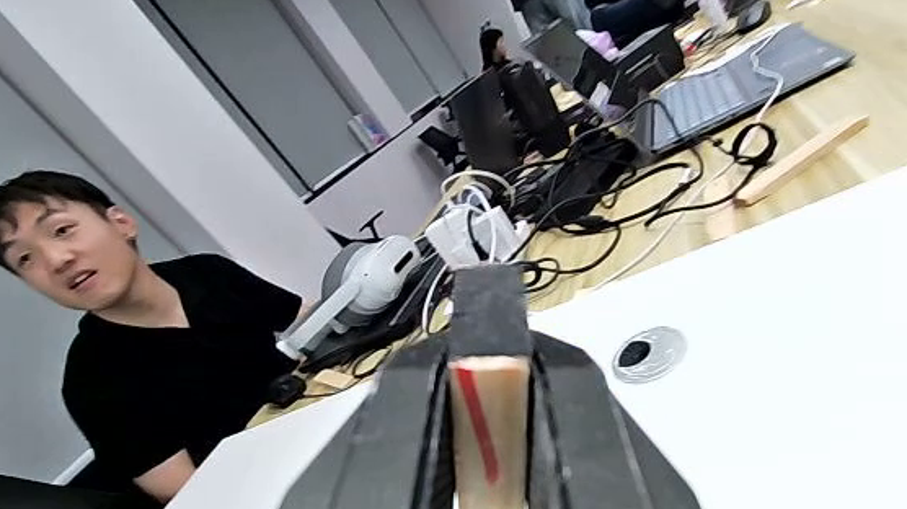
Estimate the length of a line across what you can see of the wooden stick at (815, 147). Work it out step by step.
Physical size ≈ 13.2 cm
Endpoints: (737, 203), (859, 117)
Size in pixels = √((859 − 737)² + (203 − 117)²) = 149 px
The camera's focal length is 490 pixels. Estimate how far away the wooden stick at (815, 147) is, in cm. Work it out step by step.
Distance from the camera = focal length × physical size ÷ size in pixels = 490 × 13.2 ÷ 149 = 43.4 cm
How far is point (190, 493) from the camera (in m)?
0.722
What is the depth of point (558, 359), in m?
0.080
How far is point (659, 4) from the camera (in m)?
1.464
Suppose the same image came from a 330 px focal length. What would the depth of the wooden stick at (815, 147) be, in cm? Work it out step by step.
Distance from the camera = focal length × physical size ÷ size in pixels = 330 × 13.2 ÷ 149 = 29.2 cm
